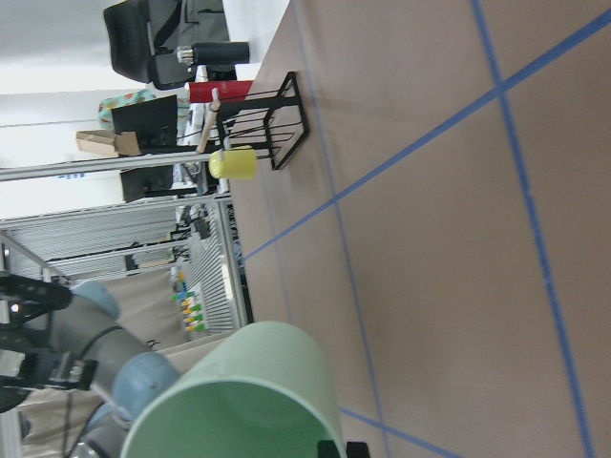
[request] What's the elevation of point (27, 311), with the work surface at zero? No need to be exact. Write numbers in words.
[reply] Forty-seven centimetres.
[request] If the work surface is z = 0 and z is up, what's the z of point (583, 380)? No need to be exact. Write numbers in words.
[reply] Zero centimetres.
